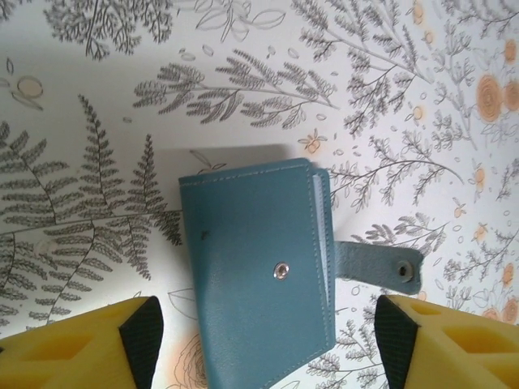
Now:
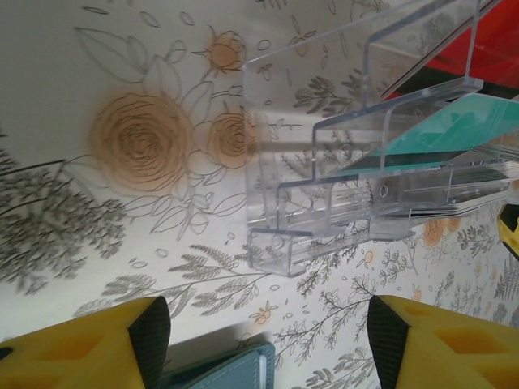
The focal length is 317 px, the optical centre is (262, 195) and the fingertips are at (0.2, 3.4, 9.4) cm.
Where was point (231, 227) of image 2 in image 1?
[271, 41]
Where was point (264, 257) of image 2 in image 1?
[306, 82]
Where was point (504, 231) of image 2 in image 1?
out of view
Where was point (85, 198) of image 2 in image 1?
out of view
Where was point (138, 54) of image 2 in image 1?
out of view
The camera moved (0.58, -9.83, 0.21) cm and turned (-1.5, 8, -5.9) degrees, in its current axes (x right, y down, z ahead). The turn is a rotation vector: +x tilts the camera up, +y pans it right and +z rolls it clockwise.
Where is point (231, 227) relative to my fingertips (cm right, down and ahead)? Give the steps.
Same point in image 1: (271, 41)
Lens distortion: small
Corrected for the turn = (271, 41) rotated by (1.5, -8, 5.9) degrees = (243, 30)
Shift in y = 30 - 227 = -197 px
Pixels from centre = 30 - 195 = -165 px
Depth = (focal length × move down - pixels from centre × move ahead) / shift = (317 × (-9.83) - (-165) × 0.21) / (-197) = (-3116.11 - (-34.65)) / (-197) = -3081.46 / (-197) = 15.6 cm
Right of the camera = (x - centre x) × depth / focal length = (231 - 262) × 15.6 / 317 = -1.5 cm
Down from the camera = (y - centre y) × depth / focal length = (227 - 195) × 15.6 / 317 = 1.6 cm
From the fingertips = (right, down, depth) - fingertips = (-1.5, 1.6, 15.6) - (0.2, 3.4, 9.4) = (-1.7, -1.8, 6.2) cm
Is that point where the fingertips would close? no
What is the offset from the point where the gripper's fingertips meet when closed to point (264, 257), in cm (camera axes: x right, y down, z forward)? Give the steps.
Same point in image 1: (306, 82)
Lens distortion: small
Corrected for the turn = (306, 82) rotated by (1.5, -8, 5.9) degrees = (273, 77)
Shift in y = 77 - 257 = -180 px
Pixels from centre = 77 - 195 = -118 px
Depth = (focal length × move down - pixels from centre × move ahead) / shift = (317 × (-9.83) - (-118) × 0.21) / (-180) = (-3116.11 - (-24.78)) / (-180) = -3091.33 / (-180) = 17.2 cm
Right of the camera = (x - centre x) × depth / focal length = (264 - 262) × 17.2 / 317 = 0.1 cm
Down from the camera = (y - centre y) × depth / focal length = (257 - 195) × 17.2 / 317 = 3.4 cm
From the fingertips = (right, down, depth) - fingertips = (0.1, 3.4, 17.2) - (0.2, 3.4, 9.4) = (-0.1, 0.0, 7.8) cm
Is that point where the fingertips would close? no
